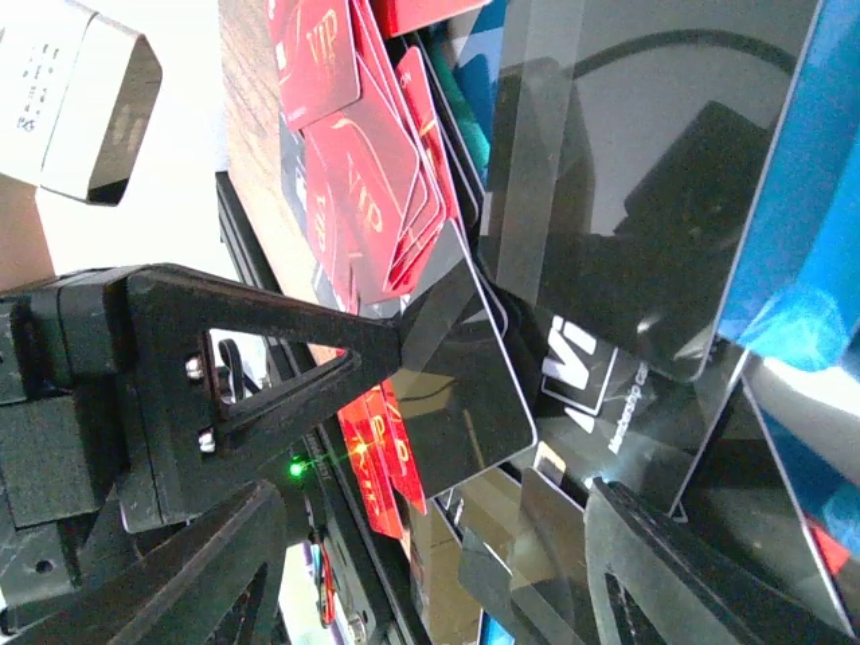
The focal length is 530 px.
If the red chip card at x=309, y=30 were pushed toward the right edge of the photo, would it get horizontally farther from the glossy black card at x=640, y=106?
No.

Pushing the glossy black card at x=640, y=106 from its left side in the image, would it travel toward the middle or the edge of the photo?
The edge.

Would `dist(the red chip card at x=309, y=30) < dist(the glossy black card at x=640, y=106)` evaluate to true, with dist measured from the camera?
No.

